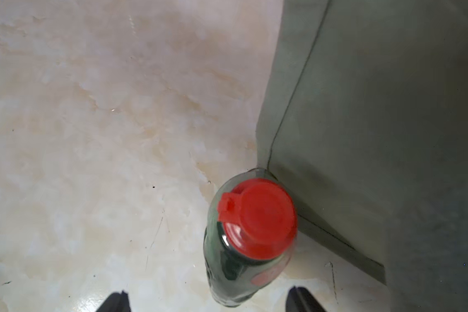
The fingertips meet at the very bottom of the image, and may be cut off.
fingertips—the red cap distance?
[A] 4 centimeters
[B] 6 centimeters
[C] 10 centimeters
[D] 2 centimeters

[A]

